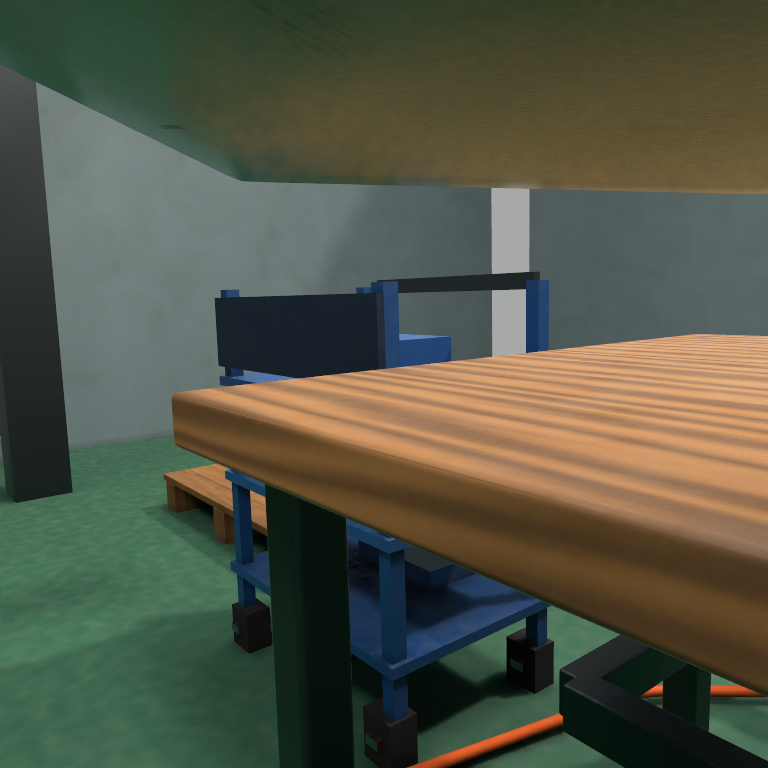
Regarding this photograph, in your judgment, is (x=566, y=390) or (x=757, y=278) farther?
(x=757, y=278)

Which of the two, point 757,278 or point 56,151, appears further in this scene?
point 757,278

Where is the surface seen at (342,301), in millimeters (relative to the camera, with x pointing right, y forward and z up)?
(-81, 1308, 160)

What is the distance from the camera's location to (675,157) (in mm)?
67

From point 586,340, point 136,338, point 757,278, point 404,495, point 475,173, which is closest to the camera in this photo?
point 475,173

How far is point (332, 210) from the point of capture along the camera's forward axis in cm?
551.2

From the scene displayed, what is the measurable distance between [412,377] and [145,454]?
12.502 ft

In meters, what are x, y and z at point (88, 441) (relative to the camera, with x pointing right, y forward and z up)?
(-1.972, 4.493, -0.384)

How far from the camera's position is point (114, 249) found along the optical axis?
4488 mm

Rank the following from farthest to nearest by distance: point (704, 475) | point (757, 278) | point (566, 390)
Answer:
point (757, 278) > point (566, 390) > point (704, 475)

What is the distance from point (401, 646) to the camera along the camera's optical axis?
133.8cm

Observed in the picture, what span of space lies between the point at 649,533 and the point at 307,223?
209.41 inches

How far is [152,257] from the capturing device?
464.7cm

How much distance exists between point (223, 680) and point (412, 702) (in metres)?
0.487

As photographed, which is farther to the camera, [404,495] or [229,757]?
[229,757]

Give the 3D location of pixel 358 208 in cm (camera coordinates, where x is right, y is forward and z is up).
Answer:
(-21.5, 566.9, 147.8)

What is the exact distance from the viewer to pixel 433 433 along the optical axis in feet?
1.528

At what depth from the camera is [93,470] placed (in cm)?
387.1

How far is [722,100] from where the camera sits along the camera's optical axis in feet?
0.157

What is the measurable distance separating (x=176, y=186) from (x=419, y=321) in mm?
2454

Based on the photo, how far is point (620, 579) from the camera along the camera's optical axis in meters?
0.296

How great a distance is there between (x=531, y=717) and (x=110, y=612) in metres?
1.315

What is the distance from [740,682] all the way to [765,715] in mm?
1570
